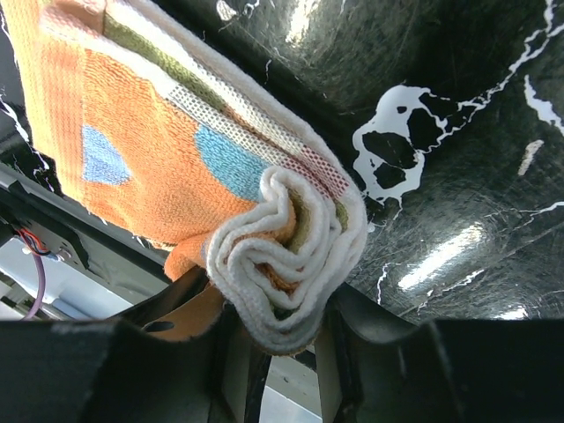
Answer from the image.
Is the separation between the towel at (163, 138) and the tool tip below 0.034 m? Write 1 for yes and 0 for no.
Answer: 0
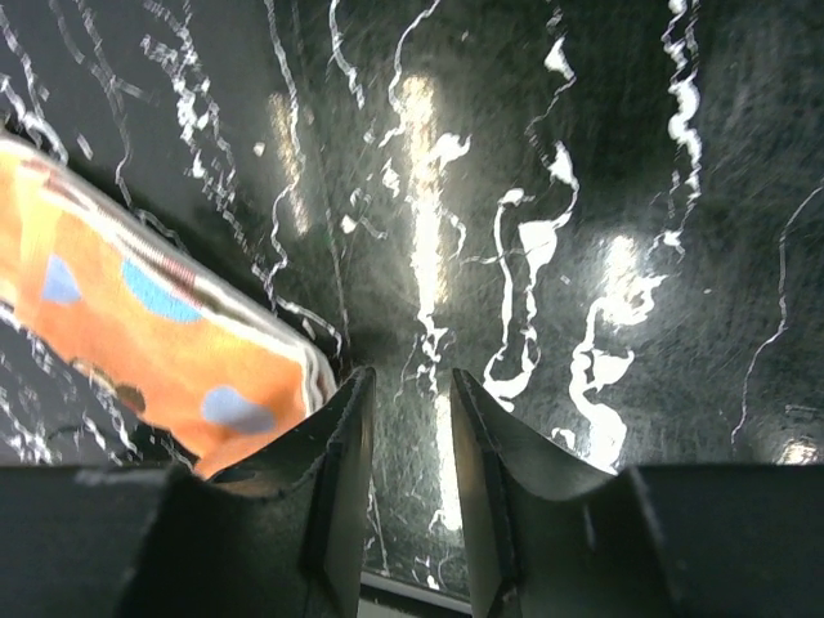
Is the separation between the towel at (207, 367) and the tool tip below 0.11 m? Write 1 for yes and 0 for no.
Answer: 0
